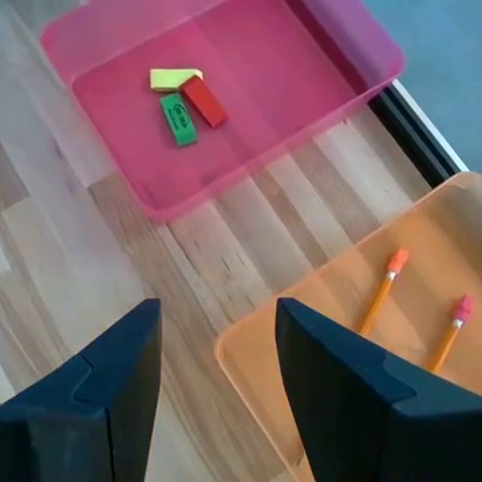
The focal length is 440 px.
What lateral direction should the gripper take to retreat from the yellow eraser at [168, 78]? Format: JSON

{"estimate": "right"}

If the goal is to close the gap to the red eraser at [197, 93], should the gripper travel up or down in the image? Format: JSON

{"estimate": "up"}

